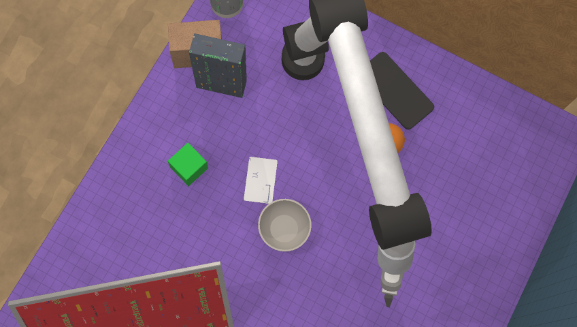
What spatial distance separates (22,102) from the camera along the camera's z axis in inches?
92.11

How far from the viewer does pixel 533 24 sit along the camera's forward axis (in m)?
1.933

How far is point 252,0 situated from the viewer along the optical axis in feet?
5.525

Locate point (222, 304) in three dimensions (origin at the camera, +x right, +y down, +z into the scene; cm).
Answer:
(-11.2, 24.0, 143.4)

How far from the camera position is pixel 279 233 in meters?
1.562

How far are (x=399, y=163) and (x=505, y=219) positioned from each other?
0.493m

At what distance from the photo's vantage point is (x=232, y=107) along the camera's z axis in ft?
5.331

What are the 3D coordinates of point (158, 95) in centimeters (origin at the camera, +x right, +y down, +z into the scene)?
(-25.2, -13.2, 162.7)

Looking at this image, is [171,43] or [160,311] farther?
[171,43]

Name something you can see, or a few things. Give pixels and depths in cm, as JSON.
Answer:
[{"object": "card", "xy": [260, 180], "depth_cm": 158.9}, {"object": "bowl", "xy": [284, 225], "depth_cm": 156.6}, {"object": "phone", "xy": [399, 92], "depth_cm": 163.6}, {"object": "box", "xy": [218, 65], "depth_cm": 148.5}]

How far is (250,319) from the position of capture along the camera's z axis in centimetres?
152.4

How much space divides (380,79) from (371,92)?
0.471 m

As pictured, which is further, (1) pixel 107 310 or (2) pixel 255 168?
(2) pixel 255 168

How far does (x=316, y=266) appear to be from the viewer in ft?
5.094

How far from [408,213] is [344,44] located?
254mm

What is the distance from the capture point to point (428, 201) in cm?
159.1

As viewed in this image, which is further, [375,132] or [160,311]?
[160,311]

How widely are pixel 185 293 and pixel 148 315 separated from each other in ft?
0.273
